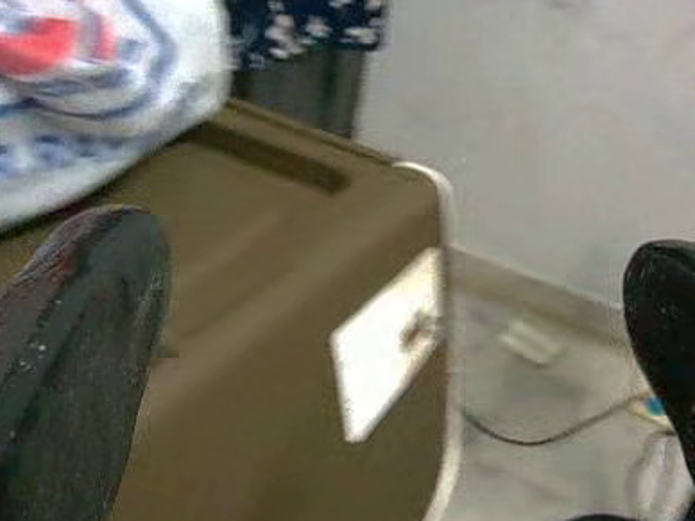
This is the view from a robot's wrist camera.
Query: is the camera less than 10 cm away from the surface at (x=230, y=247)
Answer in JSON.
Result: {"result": false}
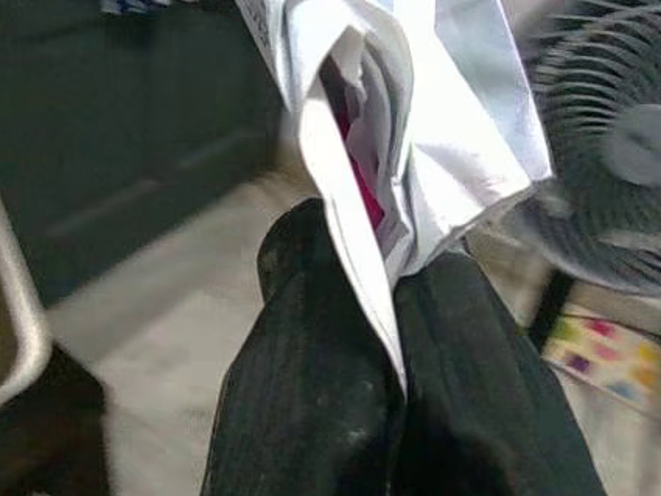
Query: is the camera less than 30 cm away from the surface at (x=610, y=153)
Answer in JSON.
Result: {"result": false}
